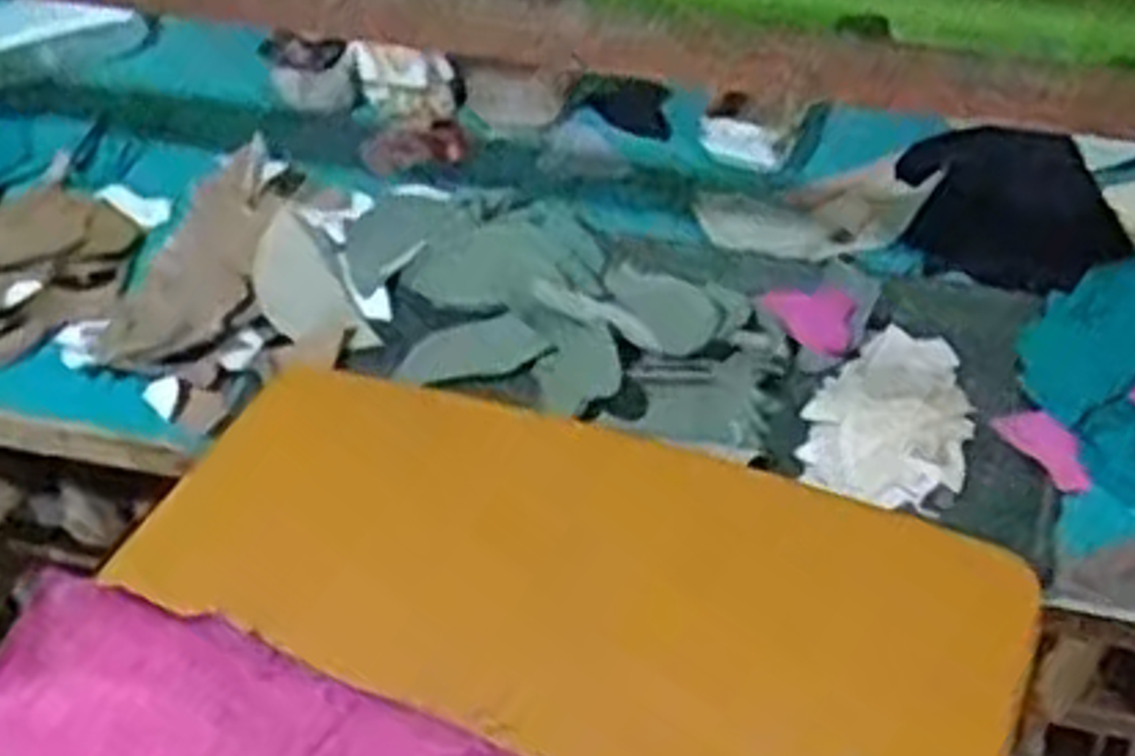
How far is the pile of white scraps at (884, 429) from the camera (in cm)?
100.5
